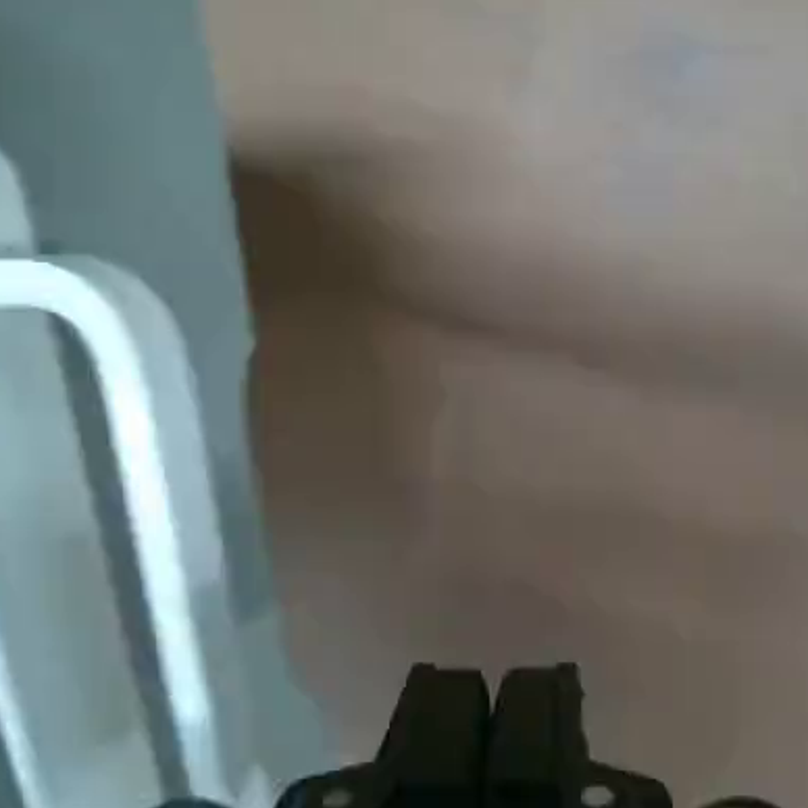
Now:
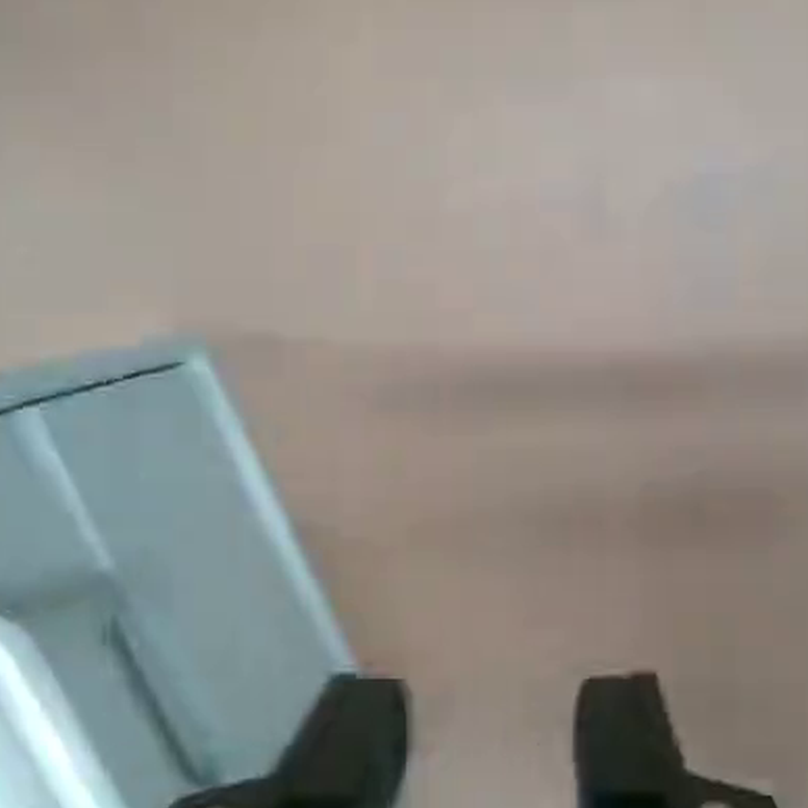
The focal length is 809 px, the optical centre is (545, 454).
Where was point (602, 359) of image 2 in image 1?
[473, 258]
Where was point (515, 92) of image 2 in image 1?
out of view
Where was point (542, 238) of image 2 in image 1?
[436, 65]
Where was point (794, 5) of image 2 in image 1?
out of view
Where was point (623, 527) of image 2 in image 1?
[443, 483]
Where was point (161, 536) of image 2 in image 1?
out of view
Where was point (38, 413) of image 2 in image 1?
out of view
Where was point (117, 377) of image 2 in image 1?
out of view
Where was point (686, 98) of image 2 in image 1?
out of view
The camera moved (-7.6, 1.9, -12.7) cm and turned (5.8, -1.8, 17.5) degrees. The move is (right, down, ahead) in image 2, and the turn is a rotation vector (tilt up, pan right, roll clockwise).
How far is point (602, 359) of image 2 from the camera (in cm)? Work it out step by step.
In image 1: (473, 258)
Lens distortion: small
With the camera's turn undone = (473, 258) rotated by (-5.8, 1.8, -17.5) degrees = (457, 368)
Shift in x = 457 - 602 = -145 px
Pixels from centre = 457 - 545 = -88 px
Depth = (focal length × move right - pixels from centre × move ahead) / shift = (809 × (-7.6) - (-88) × (-12.7)) / (-145) = (-6148.4 - 1117.6) / (-145) = -7266 / (-145) = 50.1 cm
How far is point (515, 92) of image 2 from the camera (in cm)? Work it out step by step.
In image 1: out of view, so can't triangulate
Depth by eye ≈ 46.3 cm
